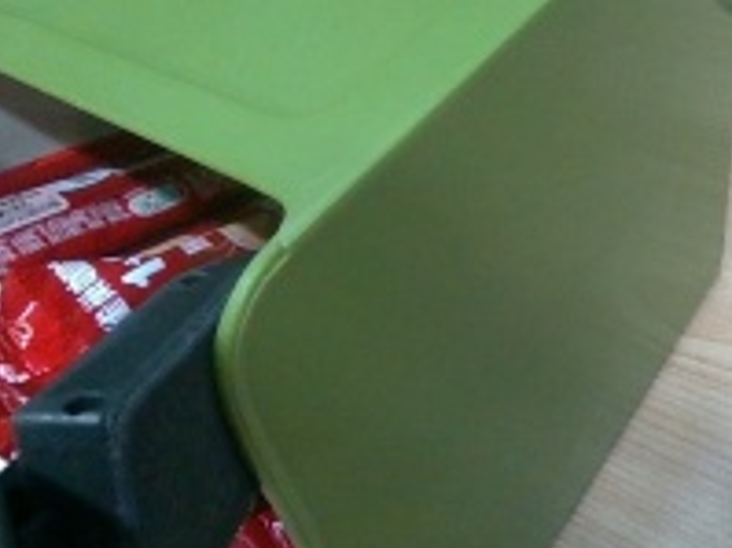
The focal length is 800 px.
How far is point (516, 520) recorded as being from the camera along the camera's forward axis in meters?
0.154

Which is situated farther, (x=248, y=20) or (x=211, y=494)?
(x=248, y=20)

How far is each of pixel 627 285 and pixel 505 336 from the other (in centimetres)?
4.9

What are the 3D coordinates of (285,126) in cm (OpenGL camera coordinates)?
(-0.8, 1.6, -9.1)

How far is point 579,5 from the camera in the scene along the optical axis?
104 millimetres

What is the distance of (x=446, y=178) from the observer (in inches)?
3.72

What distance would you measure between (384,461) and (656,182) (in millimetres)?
81

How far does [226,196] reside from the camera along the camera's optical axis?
0.576ft

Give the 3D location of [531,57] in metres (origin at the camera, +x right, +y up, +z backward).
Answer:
(0.021, 0.028, -0.100)

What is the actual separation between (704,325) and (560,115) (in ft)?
0.402

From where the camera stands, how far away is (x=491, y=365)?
12.1 cm

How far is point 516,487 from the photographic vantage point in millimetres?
147

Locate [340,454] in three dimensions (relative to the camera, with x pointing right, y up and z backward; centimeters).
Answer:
(-0.3, -2.1, -9.8)

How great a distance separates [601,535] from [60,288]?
124 millimetres

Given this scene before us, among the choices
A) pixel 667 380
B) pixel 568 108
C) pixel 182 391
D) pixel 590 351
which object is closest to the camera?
pixel 182 391

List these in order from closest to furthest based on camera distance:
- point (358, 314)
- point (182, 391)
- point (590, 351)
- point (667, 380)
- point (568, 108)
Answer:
point (182, 391) < point (358, 314) < point (568, 108) < point (590, 351) < point (667, 380)

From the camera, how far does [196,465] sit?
0.073 meters

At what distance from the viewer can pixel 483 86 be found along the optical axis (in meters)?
0.094

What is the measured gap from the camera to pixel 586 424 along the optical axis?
0.549ft

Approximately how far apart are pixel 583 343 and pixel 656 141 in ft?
0.134

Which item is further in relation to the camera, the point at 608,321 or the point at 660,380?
the point at 660,380

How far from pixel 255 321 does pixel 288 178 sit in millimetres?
19

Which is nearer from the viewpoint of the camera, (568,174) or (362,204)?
(362,204)
